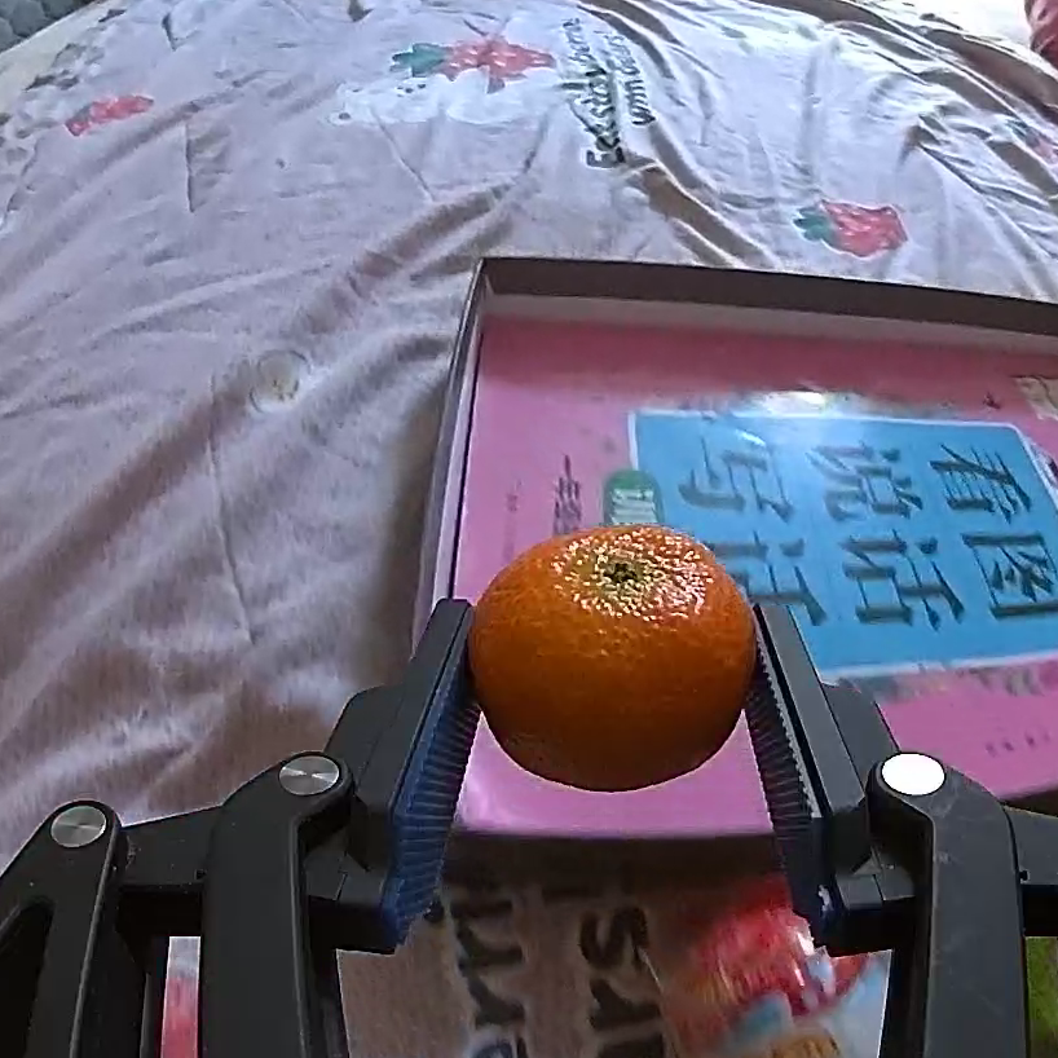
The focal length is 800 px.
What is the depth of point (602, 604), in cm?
9.9
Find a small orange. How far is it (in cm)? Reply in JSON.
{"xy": [615, 640], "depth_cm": 9.6}
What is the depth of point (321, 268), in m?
0.332
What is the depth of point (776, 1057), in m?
0.104
